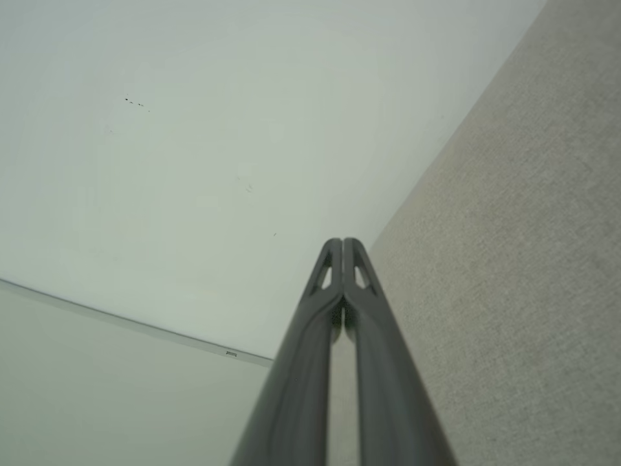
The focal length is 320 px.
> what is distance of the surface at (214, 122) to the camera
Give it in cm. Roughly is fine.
Around 62 cm.
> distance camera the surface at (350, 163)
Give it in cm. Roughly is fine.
Around 63 cm.
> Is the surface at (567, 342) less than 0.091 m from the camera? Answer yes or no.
no
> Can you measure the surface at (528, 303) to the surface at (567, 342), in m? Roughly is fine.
approx 0.03 m
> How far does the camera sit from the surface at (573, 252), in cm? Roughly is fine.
The camera is 16 cm from the surface at (573, 252).
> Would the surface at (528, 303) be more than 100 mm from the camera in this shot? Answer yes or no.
yes
